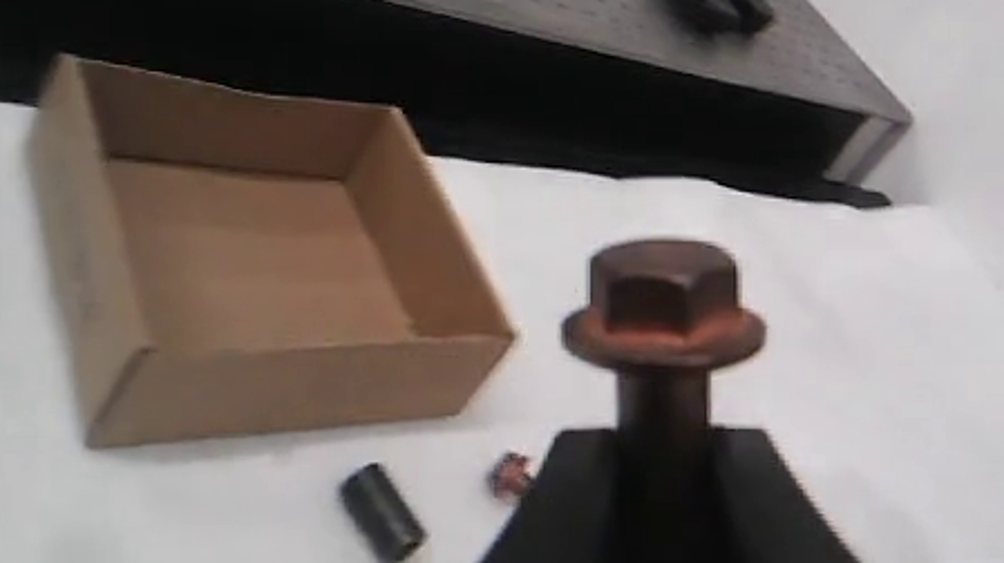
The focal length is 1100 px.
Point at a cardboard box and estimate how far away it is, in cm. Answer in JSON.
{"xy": [267, 269], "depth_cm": 47.0}
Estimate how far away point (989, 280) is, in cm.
93.2
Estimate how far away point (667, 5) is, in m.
0.836
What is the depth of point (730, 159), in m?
0.869
